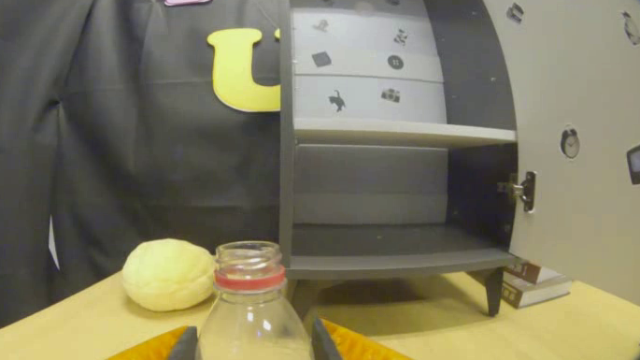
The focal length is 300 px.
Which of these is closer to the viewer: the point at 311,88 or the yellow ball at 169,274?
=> Pretty sure it's the yellow ball at 169,274.
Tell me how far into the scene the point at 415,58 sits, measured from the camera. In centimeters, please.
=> It's 68.5 cm away.
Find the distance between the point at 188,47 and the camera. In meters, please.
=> 0.741 m or so.
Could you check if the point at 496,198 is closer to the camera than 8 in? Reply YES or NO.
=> NO
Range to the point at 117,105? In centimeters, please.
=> 69.0 cm or so.
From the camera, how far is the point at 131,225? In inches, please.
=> Close to 30.1 in.
